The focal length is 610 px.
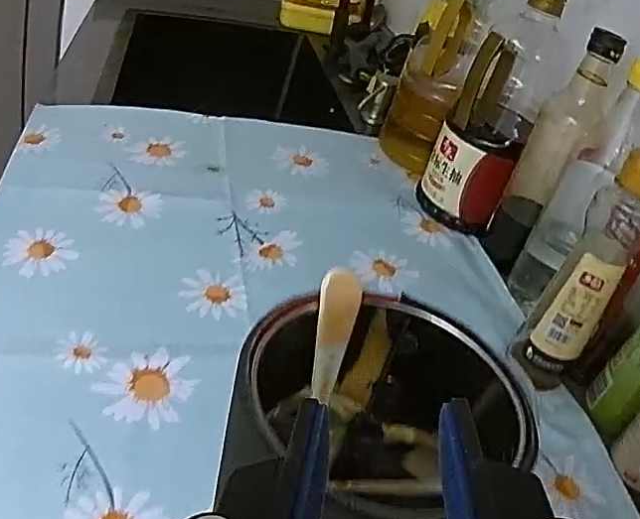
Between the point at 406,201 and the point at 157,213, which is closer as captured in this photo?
the point at 157,213

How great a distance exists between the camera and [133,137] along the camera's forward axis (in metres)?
0.622

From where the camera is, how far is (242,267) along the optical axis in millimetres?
495

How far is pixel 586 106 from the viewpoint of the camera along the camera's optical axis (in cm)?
47.9

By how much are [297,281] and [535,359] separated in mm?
198

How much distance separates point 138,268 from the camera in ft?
1.526

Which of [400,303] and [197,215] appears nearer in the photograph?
[400,303]

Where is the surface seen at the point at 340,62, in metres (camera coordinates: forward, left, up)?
(0.960, -0.029, 0.320)

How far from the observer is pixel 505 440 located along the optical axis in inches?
8.21

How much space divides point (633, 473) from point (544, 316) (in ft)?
0.445

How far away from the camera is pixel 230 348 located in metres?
0.421

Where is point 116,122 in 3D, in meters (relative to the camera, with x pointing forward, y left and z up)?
(0.640, 0.226, 0.150)

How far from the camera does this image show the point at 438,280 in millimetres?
541

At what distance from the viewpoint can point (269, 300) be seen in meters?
0.471

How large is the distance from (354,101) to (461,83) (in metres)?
0.231

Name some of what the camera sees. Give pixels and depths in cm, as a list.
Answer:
- cream-handled utensil [336, 333]: 23.4 cm

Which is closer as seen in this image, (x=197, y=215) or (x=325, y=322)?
(x=325, y=322)

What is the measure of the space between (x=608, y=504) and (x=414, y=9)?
832mm
